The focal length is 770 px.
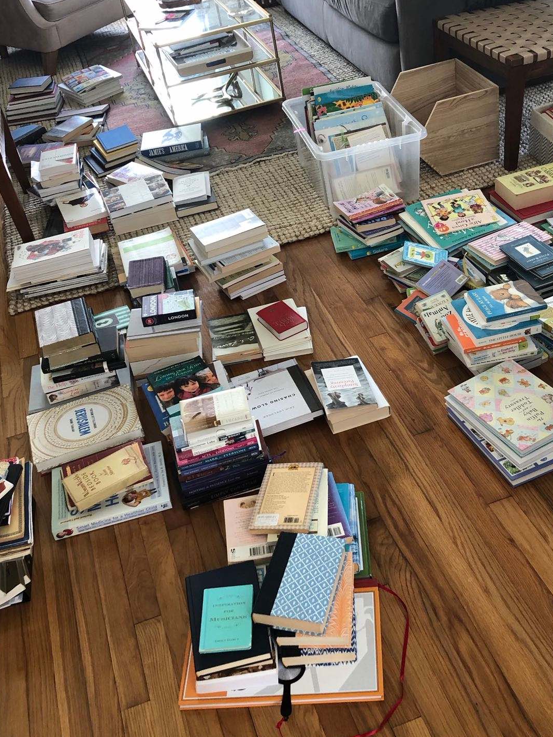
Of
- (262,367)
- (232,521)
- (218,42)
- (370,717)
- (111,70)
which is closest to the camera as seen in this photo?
(370,717)

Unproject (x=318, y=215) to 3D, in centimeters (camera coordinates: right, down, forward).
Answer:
(16, -60, 298)

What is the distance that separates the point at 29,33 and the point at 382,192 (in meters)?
2.86

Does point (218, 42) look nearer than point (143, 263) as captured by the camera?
No

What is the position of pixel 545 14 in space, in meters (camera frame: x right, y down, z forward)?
(1.08, -1.42, 3.01)

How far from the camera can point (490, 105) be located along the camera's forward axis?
2.89m

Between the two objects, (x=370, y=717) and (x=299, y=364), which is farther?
(x=299, y=364)

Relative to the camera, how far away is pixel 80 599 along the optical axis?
1.83m

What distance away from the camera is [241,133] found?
3.65 meters

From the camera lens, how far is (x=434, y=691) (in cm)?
152

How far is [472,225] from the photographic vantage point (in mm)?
2552

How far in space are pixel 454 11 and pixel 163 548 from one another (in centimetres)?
253

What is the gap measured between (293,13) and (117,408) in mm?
3500

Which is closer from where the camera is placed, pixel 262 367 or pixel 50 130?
pixel 262 367

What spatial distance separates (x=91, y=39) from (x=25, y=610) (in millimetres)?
4334

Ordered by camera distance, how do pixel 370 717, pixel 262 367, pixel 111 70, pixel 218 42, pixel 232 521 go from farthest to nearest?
pixel 111 70, pixel 218 42, pixel 262 367, pixel 232 521, pixel 370 717

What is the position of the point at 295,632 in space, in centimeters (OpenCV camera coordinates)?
(4, 53, 155)

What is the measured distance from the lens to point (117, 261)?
116 inches

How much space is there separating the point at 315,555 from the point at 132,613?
465mm

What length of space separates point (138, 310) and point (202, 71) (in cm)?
173

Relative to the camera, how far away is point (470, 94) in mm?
2843

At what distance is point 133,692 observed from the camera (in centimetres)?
163

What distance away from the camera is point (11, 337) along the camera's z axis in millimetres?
2696
